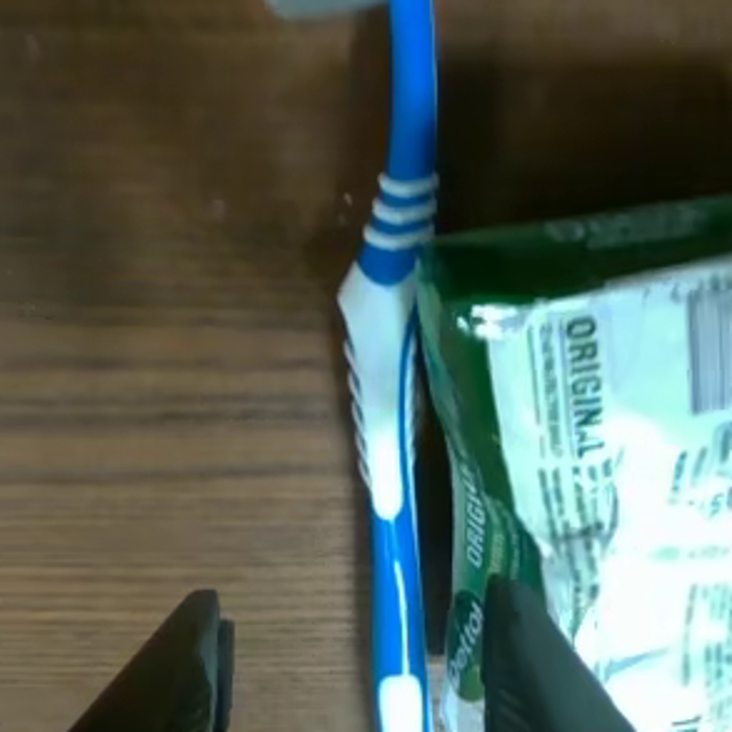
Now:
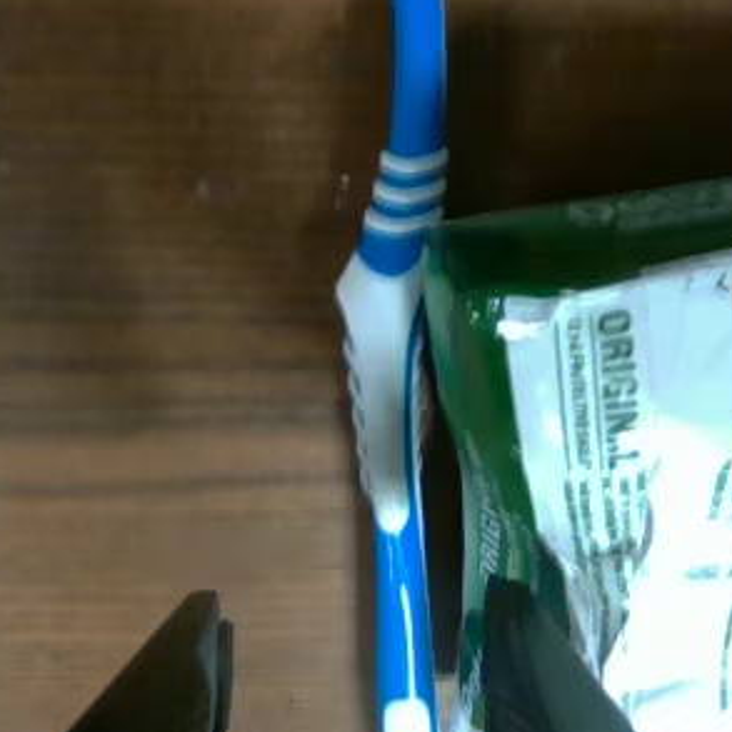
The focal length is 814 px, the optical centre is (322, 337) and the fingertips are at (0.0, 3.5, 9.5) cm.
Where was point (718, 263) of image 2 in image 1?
[672, 276]
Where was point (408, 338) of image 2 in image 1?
[403, 341]
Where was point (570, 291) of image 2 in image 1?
[543, 299]
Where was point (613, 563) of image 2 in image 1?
[583, 543]
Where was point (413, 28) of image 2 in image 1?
[408, 67]
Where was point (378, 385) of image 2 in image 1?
[376, 384]
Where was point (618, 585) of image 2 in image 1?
[588, 564]
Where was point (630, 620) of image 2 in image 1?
[600, 596]
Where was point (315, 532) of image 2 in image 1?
[318, 520]
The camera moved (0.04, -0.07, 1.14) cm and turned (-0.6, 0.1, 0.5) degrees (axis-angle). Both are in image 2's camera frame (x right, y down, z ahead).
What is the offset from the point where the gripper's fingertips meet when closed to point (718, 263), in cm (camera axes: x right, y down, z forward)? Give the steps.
Same point in image 1: (672, 276)
Lens distortion: small
Without the rotation = (672, 276) rotated by (0.6, -0.1, -0.5) degrees = (670, 264)
Parallax in x = 670 − 718 = -48 px
Pixels from centre = 670 − 322 = 348 px
Depth = (focal length × move right − pixels from centre × move ahead) / parallax = (814 × 0.04 − 348 × 1.14) / (-48) = (32.56 − 396.72) / (-48) = -364.16 / (-48) = 7.6 cm
Right of the camera = (x − centre x) × depth / focal length = (718 − 322) × 7.6 / 814 = 3.7 cm
Down from the camera = (y − centre y) × depth / focal length = (263 − 337) × 7.6 / 814 = -0.7 cm
From the fingertips = (right, down, depth) − fingertips = (3.7, -0.7, 7.6) − (0.0, 3.5, 9.5) = (3.7, -4.2, -1.9) cm
Between the fingers? no
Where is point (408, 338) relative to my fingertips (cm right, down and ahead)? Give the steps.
Same point in image 1: (403, 341)
Lens distortion: small
Without the rotation = (403, 341) rotated by (0.6, -0.1, -0.5) degrees = (402, 332)
Parallax in x = 402 − 408 = -6 px, too small to triangulate
Depth by eye ≈ 10.0 cm
Right of the camera = (x − centre x) × depth / focal length = (408 − 322) × 10.0 / 814 = 1.1 cm
Down from the camera = (y − centre y) × depth / focal length = (338 − 337) × 10.0 / 814 = 0.0 cm
From the fingertips = (right, down, depth) − fingertips = (1.1, 0.0, 10.0) − (0.0, 3.5, 9.5) = (1.1, -3.5, 0.5) cm
Between the fingers? no
